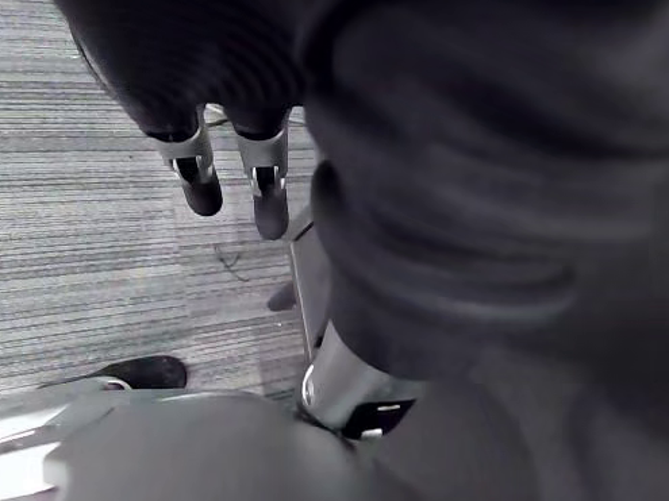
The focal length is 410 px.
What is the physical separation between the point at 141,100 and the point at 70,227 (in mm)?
542

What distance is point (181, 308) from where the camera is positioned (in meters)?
0.549

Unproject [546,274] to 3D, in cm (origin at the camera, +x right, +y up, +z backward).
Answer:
(3.2, -0.4, -6.4)

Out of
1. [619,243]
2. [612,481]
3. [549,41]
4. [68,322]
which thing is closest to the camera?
[549,41]

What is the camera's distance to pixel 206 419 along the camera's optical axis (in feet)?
0.411

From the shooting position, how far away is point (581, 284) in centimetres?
7.2

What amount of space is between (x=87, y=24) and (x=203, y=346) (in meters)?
0.542

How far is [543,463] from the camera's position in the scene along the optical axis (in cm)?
9.9

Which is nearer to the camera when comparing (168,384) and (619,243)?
(619,243)

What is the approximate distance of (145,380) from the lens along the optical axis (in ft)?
1.677

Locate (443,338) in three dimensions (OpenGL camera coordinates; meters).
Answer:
(0.018, -0.015, -0.068)

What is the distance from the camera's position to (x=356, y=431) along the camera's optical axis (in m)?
0.124

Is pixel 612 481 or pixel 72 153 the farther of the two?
pixel 72 153

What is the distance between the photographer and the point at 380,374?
0.260 feet

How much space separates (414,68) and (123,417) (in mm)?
138

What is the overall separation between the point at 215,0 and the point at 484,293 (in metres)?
0.052

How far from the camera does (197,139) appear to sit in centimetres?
13.2

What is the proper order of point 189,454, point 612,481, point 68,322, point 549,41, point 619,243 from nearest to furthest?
point 549,41 → point 619,243 → point 612,481 → point 189,454 → point 68,322

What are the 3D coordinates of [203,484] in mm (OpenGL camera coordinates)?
(-34, -60, -99)

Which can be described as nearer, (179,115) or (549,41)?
(549,41)

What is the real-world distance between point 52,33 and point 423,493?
27.70 inches

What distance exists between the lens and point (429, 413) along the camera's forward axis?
122mm

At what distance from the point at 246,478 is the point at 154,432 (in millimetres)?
40
